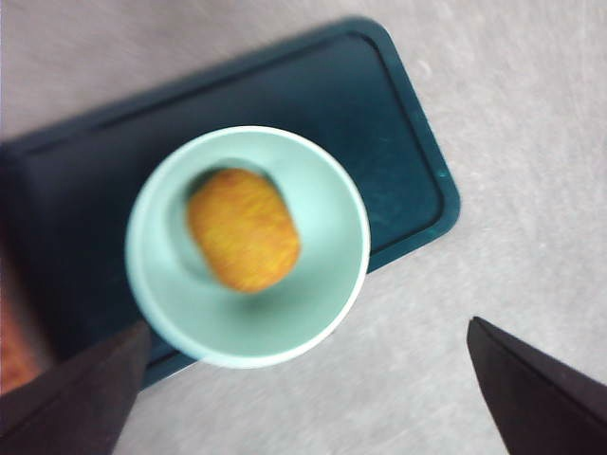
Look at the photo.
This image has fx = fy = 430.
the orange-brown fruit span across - 53 mm
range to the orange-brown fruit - 227 mm
